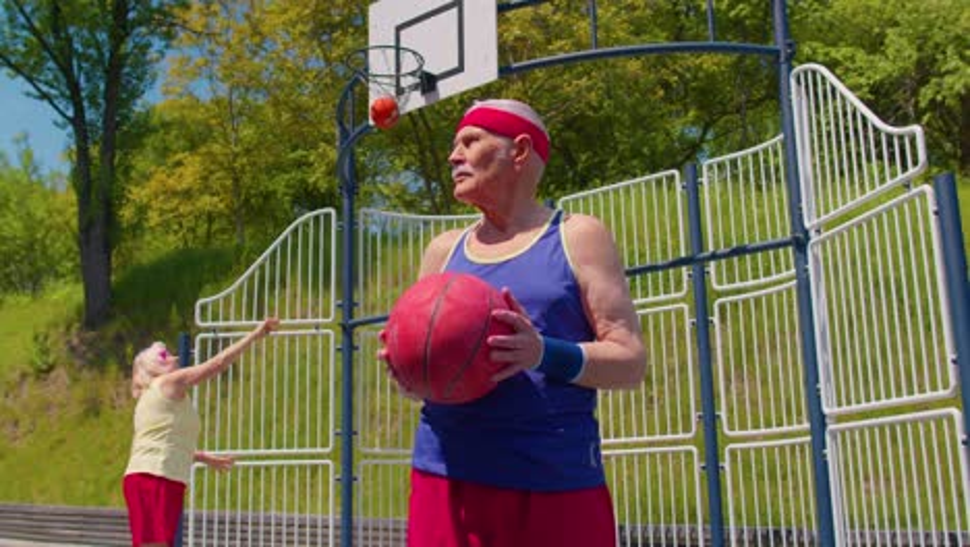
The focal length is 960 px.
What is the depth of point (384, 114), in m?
5.258
